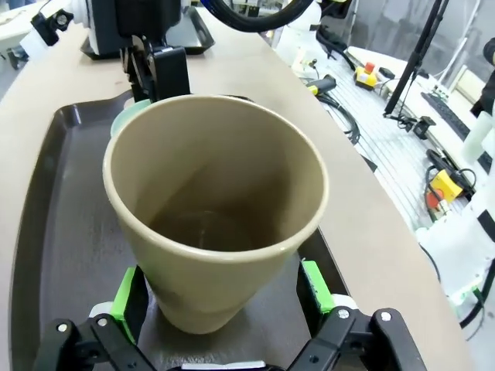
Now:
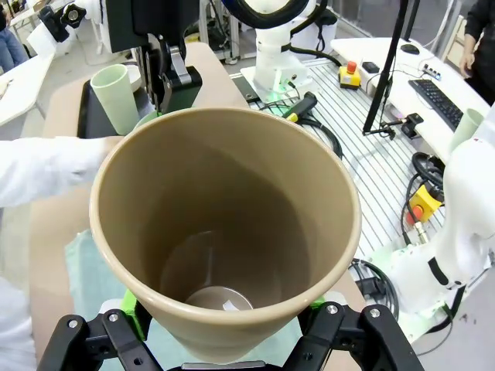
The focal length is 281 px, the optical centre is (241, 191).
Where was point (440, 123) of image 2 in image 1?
[450, 130]
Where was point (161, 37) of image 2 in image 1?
moved
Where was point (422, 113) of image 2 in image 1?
[434, 118]
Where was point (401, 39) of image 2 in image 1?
hidden
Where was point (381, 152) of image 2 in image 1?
[396, 143]
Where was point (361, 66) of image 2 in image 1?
[378, 70]
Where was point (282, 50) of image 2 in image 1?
[311, 29]
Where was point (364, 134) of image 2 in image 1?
[385, 116]
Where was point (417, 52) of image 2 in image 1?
[427, 77]
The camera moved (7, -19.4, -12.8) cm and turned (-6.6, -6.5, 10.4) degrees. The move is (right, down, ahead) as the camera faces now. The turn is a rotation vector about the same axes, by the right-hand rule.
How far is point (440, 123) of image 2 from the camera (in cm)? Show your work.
Match in image 1: (450, 130)
Lens distortion: too large to triangulate
Depth by eye ≈ 78.8 cm
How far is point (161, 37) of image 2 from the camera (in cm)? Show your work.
Match in image 1: it moved, so can't triangulate
Depth by eye ≈ 19.8 cm
